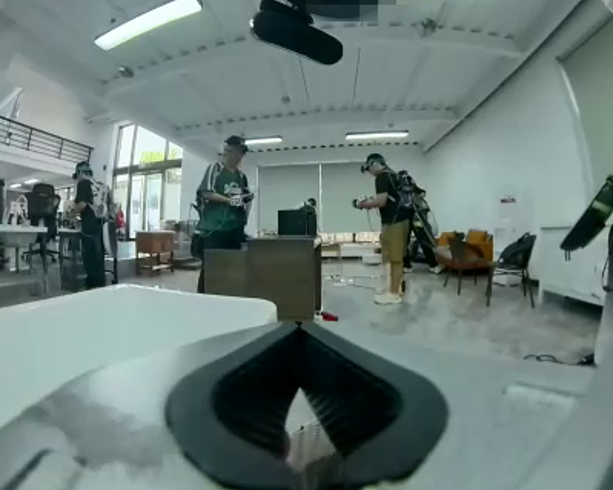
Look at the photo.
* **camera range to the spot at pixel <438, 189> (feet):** 14.5
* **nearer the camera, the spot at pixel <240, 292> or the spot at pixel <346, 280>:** spot at pixel <240, 292>
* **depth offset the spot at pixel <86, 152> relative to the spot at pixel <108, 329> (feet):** 11.0
